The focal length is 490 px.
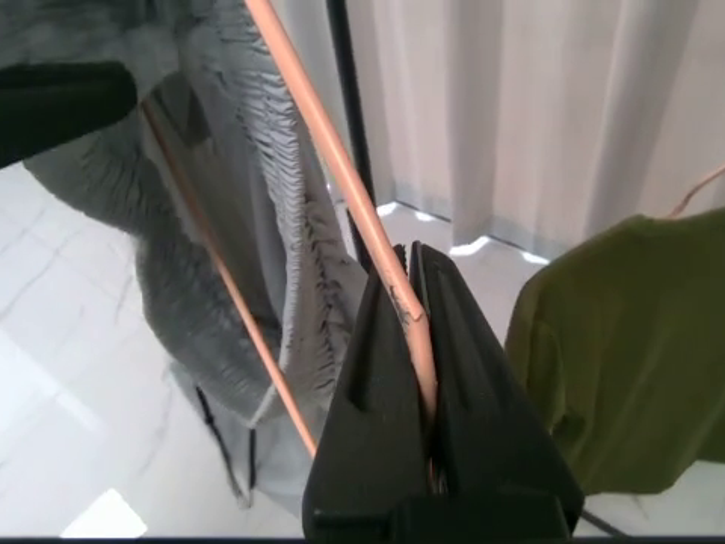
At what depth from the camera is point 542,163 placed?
1360mm

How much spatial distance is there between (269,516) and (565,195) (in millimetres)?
1150

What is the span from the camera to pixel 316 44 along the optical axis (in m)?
1.521

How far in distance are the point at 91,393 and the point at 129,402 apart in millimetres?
140

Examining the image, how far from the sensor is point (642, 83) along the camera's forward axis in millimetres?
1045

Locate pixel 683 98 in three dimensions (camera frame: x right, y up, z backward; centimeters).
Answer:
(68.3, 36.9, -101.9)

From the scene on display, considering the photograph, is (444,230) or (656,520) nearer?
(656,520)

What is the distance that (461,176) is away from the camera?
4.894 feet

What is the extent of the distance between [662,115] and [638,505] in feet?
2.825

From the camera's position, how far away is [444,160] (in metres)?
1.585

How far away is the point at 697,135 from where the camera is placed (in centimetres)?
104.8

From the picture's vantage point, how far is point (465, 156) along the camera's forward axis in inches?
56.93

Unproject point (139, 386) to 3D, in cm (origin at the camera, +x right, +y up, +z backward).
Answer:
(-68.0, -34.7, -148.0)

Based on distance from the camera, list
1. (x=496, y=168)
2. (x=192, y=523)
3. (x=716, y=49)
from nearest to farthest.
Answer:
1. (x=716, y=49)
2. (x=192, y=523)
3. (x=496, y=168)

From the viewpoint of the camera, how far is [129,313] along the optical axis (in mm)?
1729

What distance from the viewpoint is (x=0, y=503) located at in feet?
4.099

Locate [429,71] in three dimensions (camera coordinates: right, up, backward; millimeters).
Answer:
(189, 571, -1384)

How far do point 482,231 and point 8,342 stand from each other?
5.494 ft

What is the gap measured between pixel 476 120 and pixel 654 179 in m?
0.483

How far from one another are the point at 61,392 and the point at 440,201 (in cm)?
137.6

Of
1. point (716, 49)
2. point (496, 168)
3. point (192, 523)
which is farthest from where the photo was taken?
point (496, 168)

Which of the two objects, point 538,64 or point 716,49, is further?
point 538,64

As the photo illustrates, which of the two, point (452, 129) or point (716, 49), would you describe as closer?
point (716, 49)
